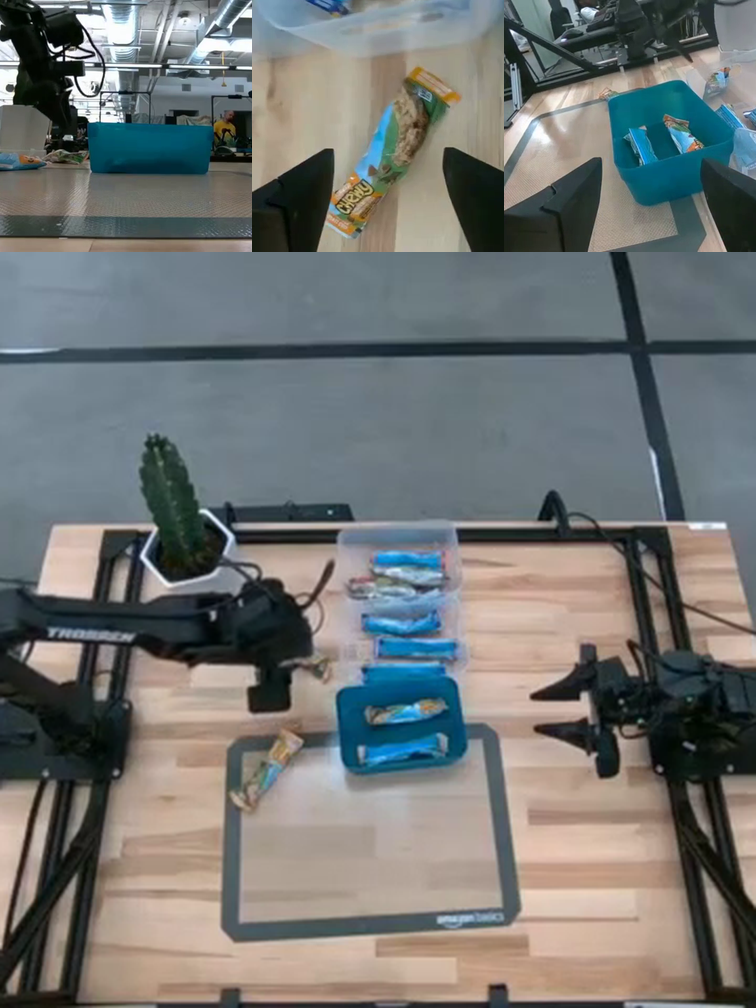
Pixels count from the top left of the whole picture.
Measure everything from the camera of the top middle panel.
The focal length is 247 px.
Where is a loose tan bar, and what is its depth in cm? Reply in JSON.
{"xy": [391, 152], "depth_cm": 16.9}
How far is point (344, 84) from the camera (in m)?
0.215
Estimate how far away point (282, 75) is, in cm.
23.6
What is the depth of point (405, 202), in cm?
18.9
